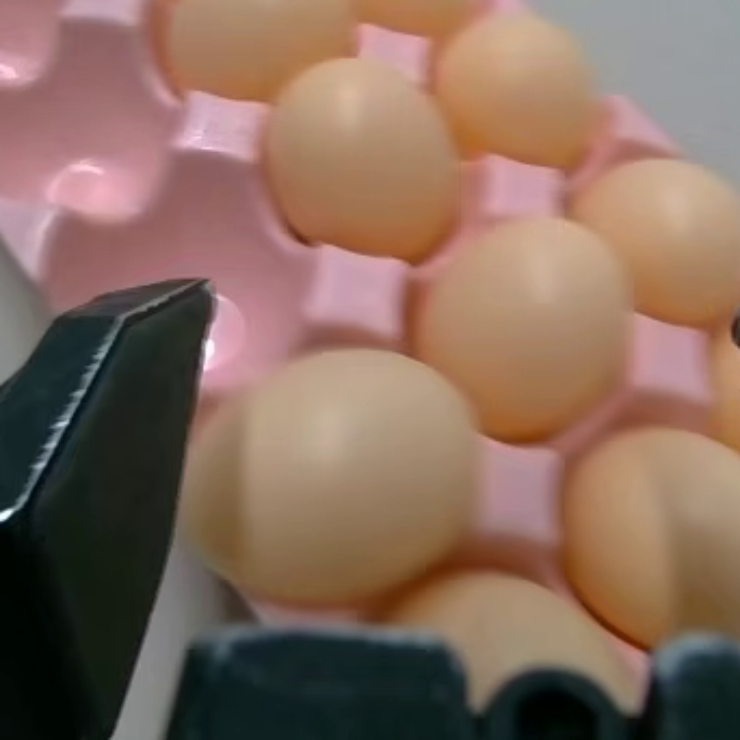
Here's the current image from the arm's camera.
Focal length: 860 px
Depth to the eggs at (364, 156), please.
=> 165 mm
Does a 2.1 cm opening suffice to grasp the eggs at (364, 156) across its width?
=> No
